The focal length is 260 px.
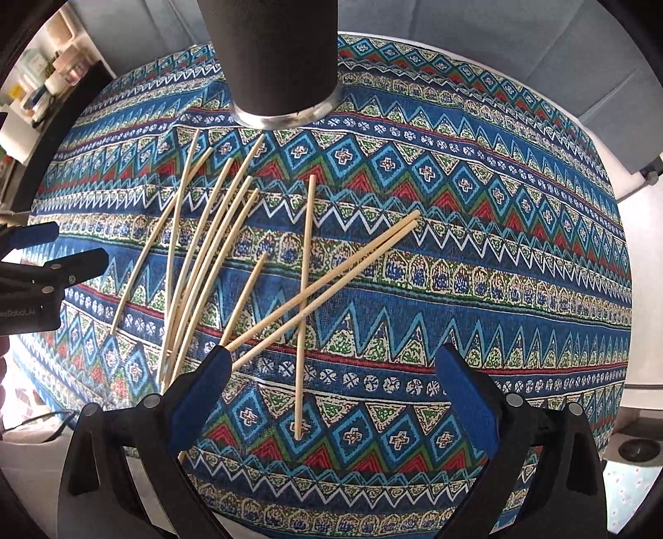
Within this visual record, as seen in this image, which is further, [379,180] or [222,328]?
[379,180]

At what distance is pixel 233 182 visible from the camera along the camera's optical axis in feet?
0.616

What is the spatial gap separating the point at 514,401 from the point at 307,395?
0.133 meters

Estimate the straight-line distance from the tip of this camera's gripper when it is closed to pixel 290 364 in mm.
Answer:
53

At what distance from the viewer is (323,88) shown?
0.616 ft

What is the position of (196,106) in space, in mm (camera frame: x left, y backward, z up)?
(151, -208, 189)

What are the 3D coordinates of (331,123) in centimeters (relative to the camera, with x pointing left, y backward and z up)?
(-0.1, -20.8, 14.2)

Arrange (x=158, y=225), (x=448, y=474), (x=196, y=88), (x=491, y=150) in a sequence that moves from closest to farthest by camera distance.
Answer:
(x=448, y=474) → (x=158, y=225) → (x=491, y=150) → (x=196, y=88)

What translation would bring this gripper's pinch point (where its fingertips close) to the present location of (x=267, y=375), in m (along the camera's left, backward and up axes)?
(0.045, -0.034, -0.032)

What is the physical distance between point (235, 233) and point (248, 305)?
2.18 inches

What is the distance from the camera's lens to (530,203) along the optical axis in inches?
7.60

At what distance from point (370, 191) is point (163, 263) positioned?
7.10 inches

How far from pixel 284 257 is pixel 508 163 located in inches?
9.64

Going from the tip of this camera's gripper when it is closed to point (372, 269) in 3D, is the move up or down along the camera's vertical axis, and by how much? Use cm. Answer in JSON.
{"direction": "up", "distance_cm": 4.1}

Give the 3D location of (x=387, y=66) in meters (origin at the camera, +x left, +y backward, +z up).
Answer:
(-0.070, -0.231, 0.260)

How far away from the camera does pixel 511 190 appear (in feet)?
0.642

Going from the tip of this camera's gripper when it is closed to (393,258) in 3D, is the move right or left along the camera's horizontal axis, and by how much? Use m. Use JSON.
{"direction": "right", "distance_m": 0.044}

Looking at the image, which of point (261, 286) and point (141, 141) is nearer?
point (261, 286)

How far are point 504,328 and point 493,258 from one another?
0.189 feet

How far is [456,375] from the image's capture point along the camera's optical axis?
0.088 meters

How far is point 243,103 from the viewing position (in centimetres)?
18.7

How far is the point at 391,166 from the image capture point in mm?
197

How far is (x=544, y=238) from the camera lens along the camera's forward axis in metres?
0.186

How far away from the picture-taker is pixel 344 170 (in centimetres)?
19.6

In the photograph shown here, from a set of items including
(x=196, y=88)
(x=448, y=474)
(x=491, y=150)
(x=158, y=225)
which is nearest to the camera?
(x=448, y=474)

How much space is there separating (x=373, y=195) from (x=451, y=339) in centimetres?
12.5

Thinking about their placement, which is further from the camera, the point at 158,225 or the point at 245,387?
the point at 158,225
